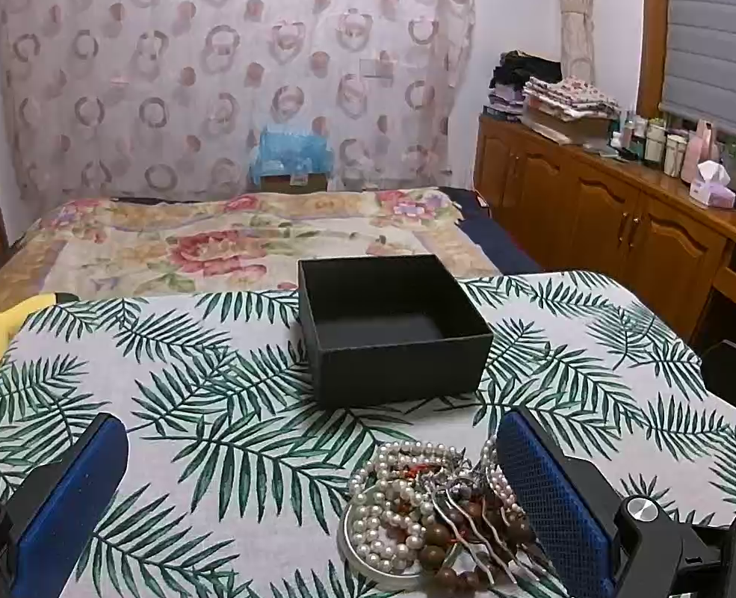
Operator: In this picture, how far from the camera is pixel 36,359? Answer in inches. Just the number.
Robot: 12.7
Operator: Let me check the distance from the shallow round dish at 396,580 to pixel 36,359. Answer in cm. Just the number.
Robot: 33.8
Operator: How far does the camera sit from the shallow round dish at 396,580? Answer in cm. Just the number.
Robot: 21.4
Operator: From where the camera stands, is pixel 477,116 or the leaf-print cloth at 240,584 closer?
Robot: leaf-print cloth at 240,584
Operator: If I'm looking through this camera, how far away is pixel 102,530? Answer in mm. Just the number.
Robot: 212
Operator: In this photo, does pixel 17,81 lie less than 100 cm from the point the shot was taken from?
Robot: no
